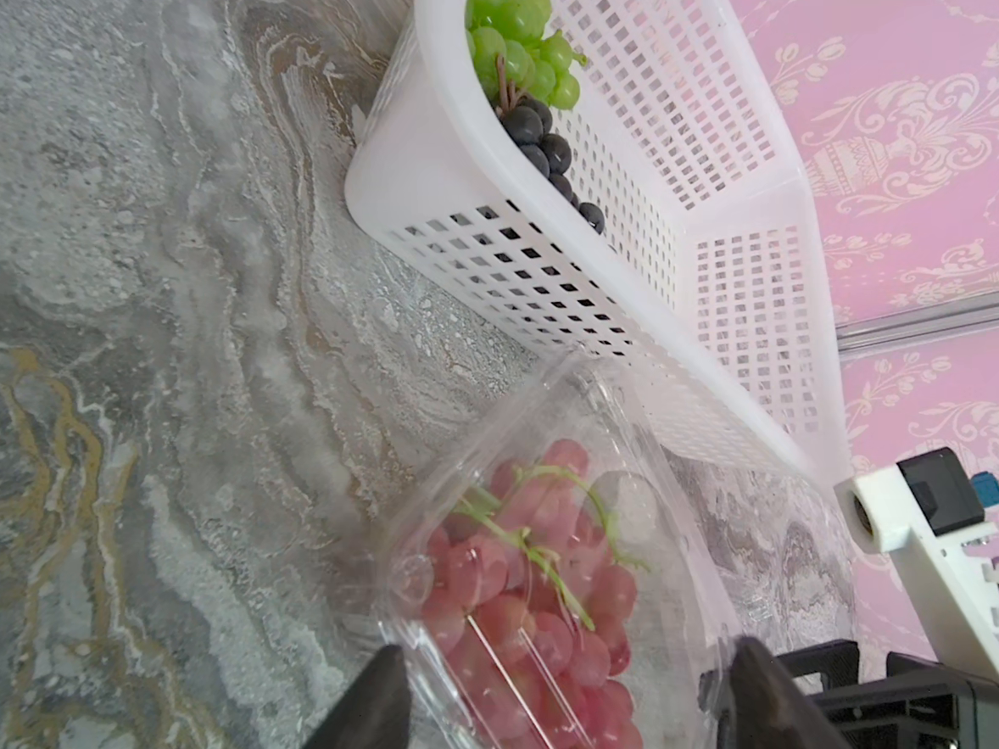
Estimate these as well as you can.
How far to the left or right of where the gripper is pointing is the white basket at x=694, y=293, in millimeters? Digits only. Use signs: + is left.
-100
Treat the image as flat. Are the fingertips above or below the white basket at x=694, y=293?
below
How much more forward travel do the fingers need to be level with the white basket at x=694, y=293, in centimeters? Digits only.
37.1
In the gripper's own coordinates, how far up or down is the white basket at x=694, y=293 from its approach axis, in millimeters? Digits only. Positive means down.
89
